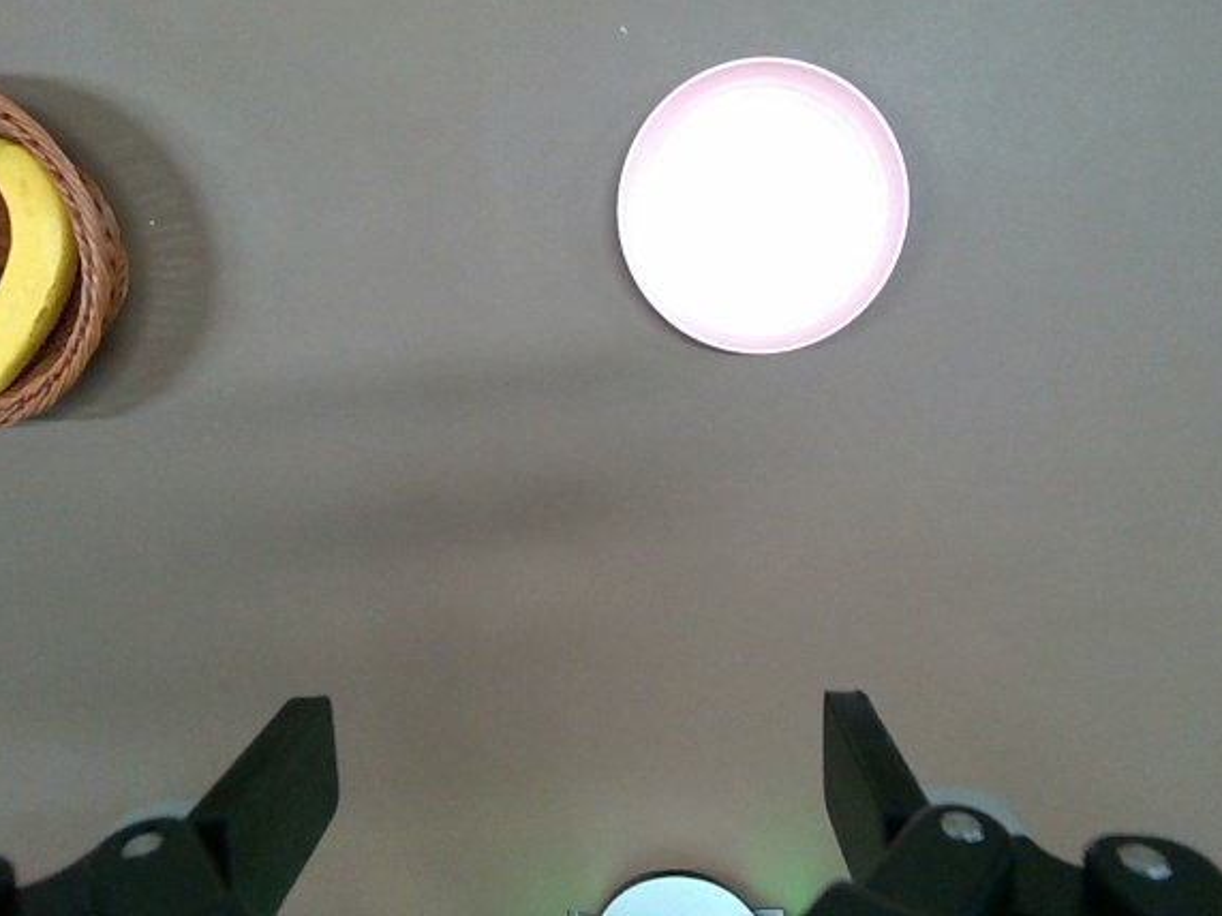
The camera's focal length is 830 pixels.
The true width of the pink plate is 19.5 centimeters.
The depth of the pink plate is 57.2 centimeters.
